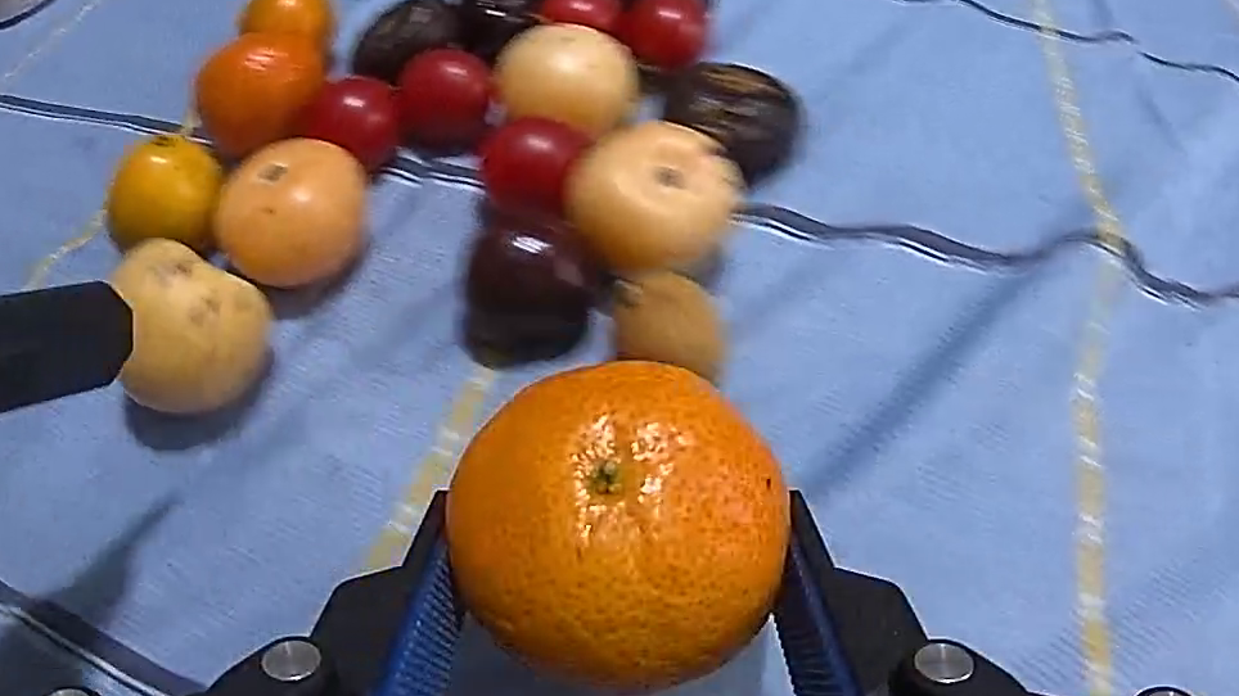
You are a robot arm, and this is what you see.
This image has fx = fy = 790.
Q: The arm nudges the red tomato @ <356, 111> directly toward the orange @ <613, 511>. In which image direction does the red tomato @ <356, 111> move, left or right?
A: Right
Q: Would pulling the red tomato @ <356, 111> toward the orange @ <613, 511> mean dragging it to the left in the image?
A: No
